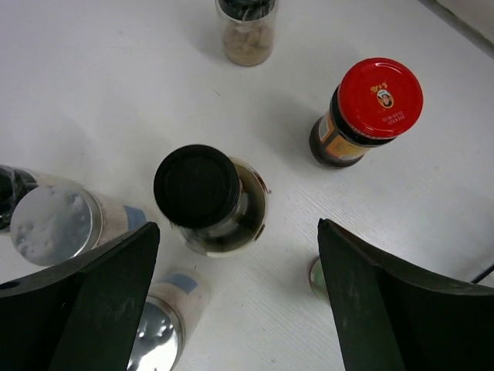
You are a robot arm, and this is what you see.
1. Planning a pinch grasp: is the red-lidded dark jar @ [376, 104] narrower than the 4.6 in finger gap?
yep
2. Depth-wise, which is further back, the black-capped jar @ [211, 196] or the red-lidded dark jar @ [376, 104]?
the red-lidded dark jar
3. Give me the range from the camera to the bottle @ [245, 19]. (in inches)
11.5 in
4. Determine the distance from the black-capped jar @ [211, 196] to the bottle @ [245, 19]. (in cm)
24.9 cm
